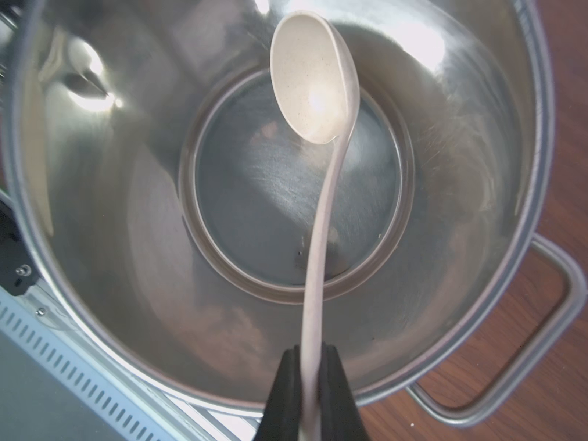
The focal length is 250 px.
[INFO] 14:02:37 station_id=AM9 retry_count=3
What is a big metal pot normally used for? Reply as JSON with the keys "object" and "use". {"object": "metal pot", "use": "cooking food such as soup or pasta"}
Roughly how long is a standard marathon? About 42.2 kilometres
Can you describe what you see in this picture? A light-coloured spoon is held by dark gripper fingers over a shiny round metal pot, with a reddish-brown wooden surface and a metal rail around it.
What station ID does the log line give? The station ID in the log line is AM9.
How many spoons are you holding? You could say I'm holding one spoon.
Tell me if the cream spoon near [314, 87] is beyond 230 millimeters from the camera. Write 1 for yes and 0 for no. 0
